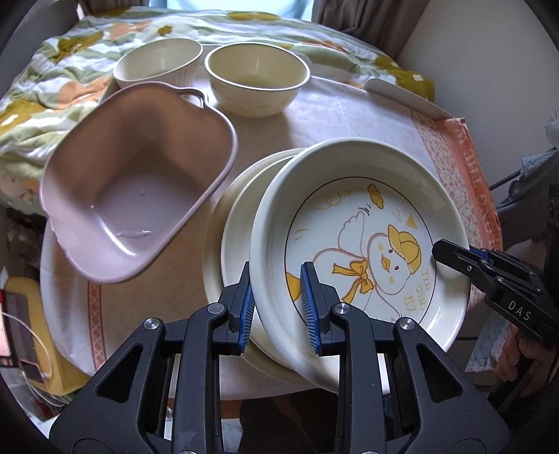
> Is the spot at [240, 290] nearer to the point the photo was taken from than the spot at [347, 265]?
yes
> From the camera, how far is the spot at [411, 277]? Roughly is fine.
14 centimeters
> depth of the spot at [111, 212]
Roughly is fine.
15 centimeters
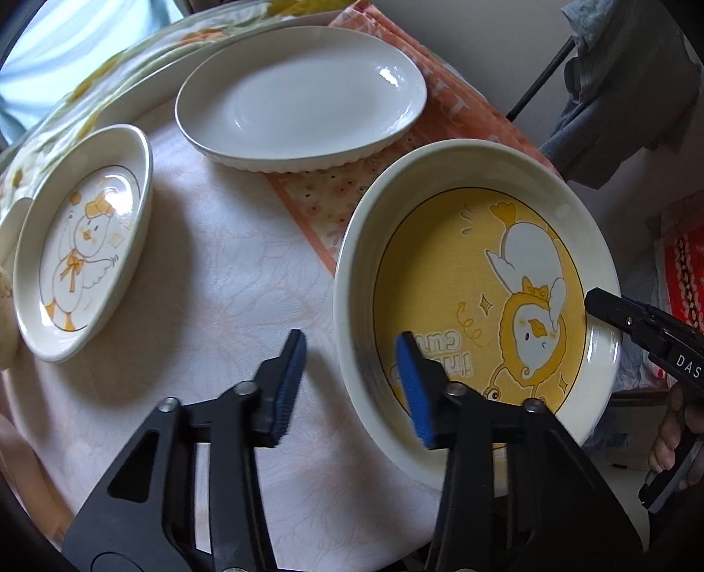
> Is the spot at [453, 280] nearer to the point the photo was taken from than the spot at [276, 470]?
no
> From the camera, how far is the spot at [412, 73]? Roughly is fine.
16 centimeters
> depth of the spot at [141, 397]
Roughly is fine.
11 centimeters
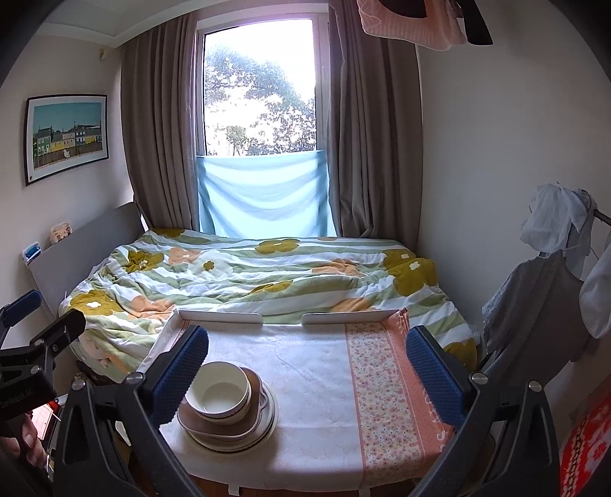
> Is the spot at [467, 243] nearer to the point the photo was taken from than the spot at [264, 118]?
yes
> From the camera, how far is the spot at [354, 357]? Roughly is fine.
49 centimeters
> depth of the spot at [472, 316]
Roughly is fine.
91 centimeters
